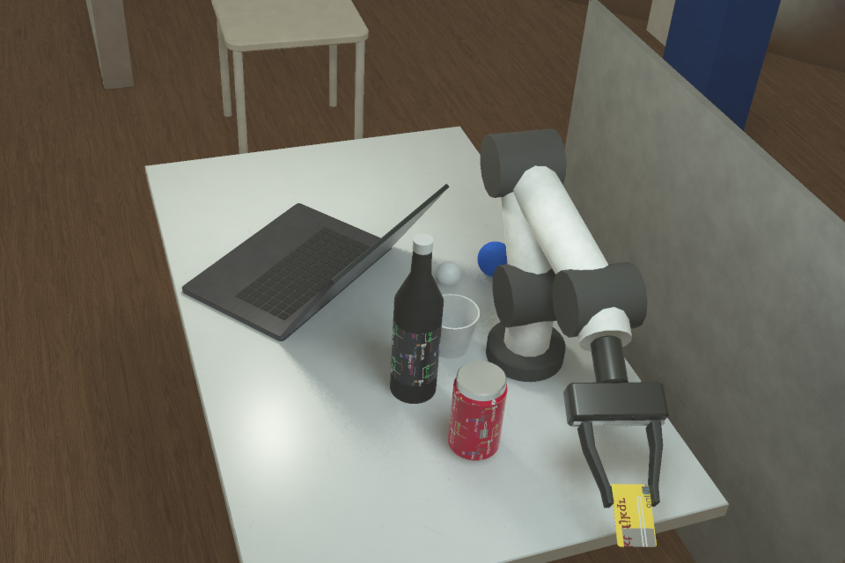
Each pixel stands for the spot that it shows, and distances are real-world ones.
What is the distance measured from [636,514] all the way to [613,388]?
0.178m

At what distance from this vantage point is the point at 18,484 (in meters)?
2.303

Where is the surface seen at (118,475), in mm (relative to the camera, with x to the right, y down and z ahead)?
(-692, 441, 2338)

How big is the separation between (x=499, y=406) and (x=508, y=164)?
1.237ft

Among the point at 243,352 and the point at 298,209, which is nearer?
the point at 243,352

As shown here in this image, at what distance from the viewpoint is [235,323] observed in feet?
5.861

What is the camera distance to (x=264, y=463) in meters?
1.543

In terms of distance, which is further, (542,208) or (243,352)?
(243,352)

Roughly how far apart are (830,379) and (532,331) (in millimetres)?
507

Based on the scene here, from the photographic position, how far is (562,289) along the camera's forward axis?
1545mm

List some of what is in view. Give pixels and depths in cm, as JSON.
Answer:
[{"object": "card", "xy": [633, 515], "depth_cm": 139.6}, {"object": "laptop", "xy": [293, 268], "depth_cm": 189.4}]

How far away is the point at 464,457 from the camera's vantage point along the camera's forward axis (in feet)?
5.127

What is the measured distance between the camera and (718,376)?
203.1 cm

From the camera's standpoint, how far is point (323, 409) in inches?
64.42

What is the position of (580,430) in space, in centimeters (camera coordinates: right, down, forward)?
(22.2, 21.0, 144.6)

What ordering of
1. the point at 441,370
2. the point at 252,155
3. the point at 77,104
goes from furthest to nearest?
1. the point at 77,104
2. the point at 252,155
3. the point at 441,370

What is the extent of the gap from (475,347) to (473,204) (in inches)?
17.20

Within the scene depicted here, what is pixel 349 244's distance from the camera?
6.441 feet
